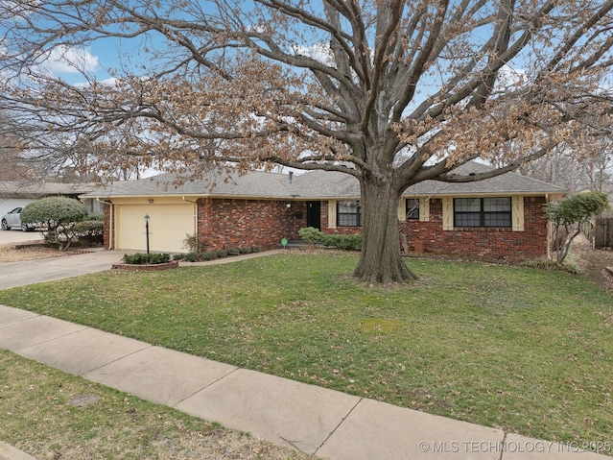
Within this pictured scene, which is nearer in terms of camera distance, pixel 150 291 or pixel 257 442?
pixel 257 442

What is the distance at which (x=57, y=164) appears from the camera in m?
6.72

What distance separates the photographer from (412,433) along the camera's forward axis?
133 inches

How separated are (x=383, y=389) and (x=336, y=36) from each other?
6.48 metres

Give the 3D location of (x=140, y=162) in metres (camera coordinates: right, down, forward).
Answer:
(-3.70, -1.50, 8.44)

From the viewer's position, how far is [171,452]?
10.1ft

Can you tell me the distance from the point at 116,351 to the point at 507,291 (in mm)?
8021

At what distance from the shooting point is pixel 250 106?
6903 millimetres

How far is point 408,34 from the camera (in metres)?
7.86

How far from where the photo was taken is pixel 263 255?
575 inches

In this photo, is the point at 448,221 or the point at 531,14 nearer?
the point at 531,14

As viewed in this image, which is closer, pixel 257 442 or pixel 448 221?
pixel 257 442

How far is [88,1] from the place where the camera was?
6958mm

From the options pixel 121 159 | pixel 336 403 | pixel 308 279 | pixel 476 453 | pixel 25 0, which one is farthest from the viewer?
pixel 308 279

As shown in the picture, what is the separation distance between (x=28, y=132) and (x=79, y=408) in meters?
5.17

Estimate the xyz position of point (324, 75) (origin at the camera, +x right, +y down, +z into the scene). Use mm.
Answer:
(476, -4038, 9882)

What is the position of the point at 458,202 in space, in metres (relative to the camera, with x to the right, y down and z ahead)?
(5.79, -1.06, 14.43)

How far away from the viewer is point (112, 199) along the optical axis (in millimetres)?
16745

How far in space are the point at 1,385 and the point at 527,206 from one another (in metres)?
14.6

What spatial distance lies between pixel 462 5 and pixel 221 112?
552 centimetres

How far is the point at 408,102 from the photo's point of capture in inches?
315

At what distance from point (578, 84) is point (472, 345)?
205 inches

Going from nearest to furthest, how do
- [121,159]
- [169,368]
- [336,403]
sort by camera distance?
[336,403] → [169,368] → [121,159]
